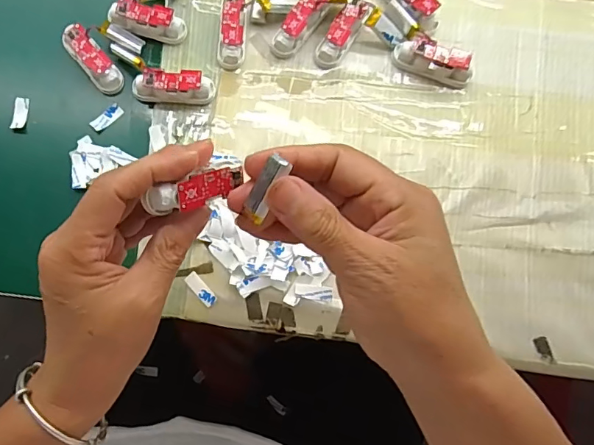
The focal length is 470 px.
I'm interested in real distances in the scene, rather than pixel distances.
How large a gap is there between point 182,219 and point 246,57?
195 mm

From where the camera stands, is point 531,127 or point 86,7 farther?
point 531,127

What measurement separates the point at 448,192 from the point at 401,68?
10.7cm

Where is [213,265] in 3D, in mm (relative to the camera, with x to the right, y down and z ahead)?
(-64, 32, 339)

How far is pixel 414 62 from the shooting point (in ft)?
1.308

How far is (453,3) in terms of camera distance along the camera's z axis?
42.0 cm

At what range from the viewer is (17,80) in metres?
0.338

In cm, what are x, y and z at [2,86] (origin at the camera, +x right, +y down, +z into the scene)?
(-23.1, -10.8, 33.3)

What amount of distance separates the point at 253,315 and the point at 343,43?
0.715 ft

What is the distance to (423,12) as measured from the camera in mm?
396

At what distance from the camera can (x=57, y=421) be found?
0.222 m

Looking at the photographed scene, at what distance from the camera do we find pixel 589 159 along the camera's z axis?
416 millimetres

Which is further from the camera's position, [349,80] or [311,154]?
[349,80]

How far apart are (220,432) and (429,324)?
0.281m

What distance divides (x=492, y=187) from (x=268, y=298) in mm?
193

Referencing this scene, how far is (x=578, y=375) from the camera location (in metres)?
0.376

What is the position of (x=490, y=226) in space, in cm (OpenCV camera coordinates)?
(14.1, 0.4, 39.0)

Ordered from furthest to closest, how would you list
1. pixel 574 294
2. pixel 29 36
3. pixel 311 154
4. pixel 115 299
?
pixel 574 294 → pixel 29 36 → pixel 311 154 → pixel 115 299

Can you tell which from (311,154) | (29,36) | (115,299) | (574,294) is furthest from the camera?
(574,294)

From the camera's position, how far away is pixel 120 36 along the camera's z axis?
351 mm

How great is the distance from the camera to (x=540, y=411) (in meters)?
0.245

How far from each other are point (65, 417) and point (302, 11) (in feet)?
1.075
